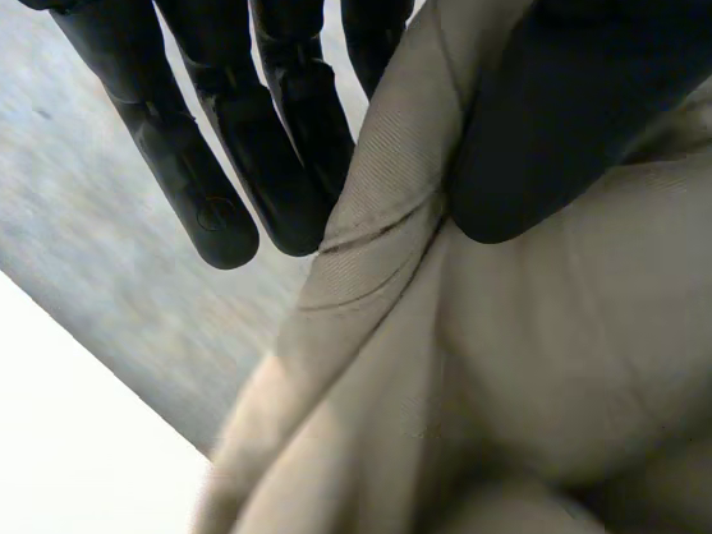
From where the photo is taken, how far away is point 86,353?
1.343ft

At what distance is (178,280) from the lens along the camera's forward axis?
42.9cm

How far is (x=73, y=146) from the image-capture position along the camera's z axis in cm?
43.6

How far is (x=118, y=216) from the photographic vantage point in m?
0.433

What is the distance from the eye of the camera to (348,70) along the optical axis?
438 millimetres

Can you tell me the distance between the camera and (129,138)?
17.17 inches

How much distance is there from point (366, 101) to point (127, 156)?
21.4 centimetres

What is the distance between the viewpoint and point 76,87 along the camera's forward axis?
439 millimetres

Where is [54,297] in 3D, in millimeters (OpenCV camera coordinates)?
(-258, 26, 430)

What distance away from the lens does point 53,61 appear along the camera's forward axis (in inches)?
17.35

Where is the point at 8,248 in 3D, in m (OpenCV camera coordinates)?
(-0.300, -0.016, 0.432)

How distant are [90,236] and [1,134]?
12.2 centimetres

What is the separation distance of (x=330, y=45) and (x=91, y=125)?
22.2 cm

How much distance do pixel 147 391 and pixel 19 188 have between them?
210mm
